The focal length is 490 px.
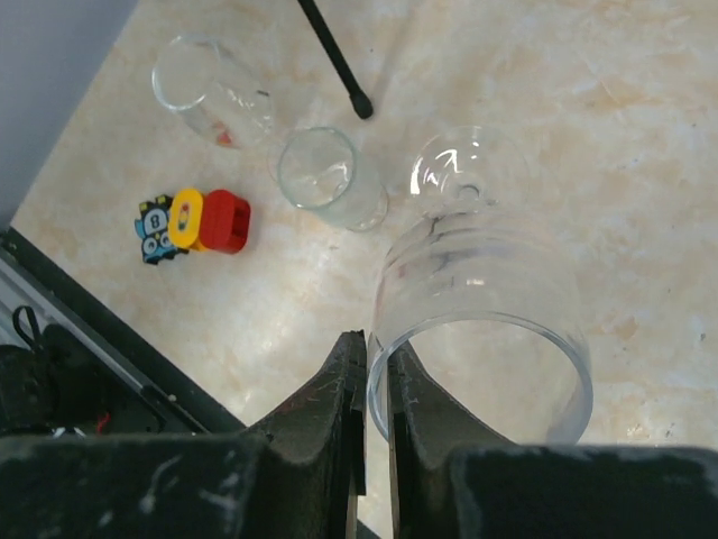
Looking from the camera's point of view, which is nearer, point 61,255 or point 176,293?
point 176,293

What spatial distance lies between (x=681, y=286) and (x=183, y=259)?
0.49 meters

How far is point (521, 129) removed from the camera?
1.463 ft

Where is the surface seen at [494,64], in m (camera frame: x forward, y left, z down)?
(0.462, -0.131, -0.198)

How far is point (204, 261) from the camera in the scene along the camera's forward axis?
21.29 inches

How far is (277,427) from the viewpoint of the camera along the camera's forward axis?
0.08 meters

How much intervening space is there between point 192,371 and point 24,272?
0.935 ft

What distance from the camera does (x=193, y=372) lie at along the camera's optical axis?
52.7cm

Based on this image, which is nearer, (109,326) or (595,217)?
(595,217)

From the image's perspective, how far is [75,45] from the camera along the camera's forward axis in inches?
25.50

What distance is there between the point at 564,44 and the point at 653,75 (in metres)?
0.08

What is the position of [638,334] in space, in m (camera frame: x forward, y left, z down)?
(0.391, -0.235, 0.054)

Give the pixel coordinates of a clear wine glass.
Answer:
(475, 292)

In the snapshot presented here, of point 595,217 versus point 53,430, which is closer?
point 595,217

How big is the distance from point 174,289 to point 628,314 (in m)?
0.46

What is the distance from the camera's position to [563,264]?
0.41 meters

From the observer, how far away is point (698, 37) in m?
0.41

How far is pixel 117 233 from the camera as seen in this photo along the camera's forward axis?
0.59m
